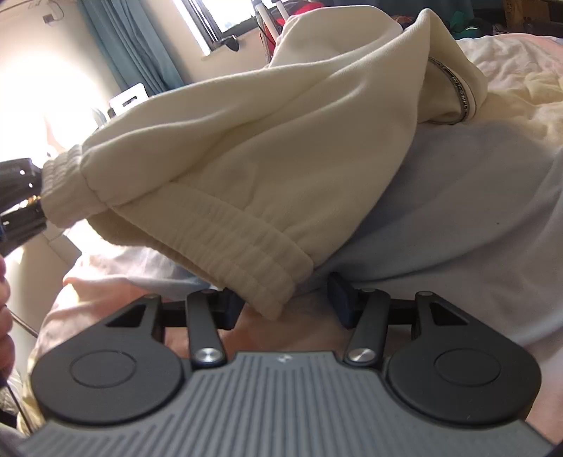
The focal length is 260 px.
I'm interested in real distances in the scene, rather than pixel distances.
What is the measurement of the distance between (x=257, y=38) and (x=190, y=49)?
20.77 inches

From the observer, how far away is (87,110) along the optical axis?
1.415m

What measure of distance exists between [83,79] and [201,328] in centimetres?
233.9

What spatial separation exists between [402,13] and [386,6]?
0.092 meters

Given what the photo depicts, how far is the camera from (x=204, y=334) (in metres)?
0.066

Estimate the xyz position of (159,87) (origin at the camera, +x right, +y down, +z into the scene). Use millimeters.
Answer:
(-966, -996, 1624)

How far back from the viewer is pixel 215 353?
5.8 cm

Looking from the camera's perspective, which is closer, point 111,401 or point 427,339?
point 111,401

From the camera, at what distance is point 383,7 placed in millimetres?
969

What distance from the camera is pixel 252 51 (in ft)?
4.702

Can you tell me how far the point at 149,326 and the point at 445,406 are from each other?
0.256ft

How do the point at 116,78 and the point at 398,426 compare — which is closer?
the point at 398,426

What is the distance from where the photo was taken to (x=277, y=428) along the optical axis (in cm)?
3.6

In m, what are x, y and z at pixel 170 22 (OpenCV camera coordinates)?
(-0.848, -1.434, 1.356)

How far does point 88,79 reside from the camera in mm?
1398

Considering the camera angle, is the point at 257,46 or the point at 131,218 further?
the point at 257,46

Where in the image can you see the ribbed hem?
(246,246)

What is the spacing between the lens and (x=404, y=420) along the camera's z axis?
3.5 centimetres
